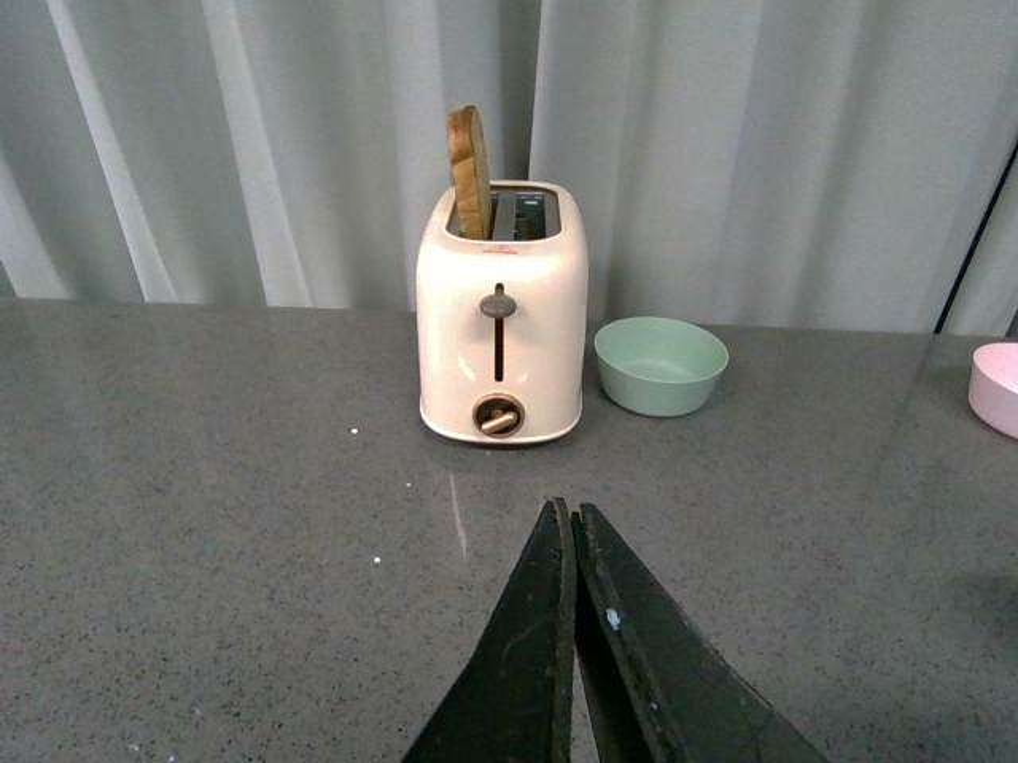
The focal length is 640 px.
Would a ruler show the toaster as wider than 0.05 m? yes
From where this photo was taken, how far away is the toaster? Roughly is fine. 0.42 m
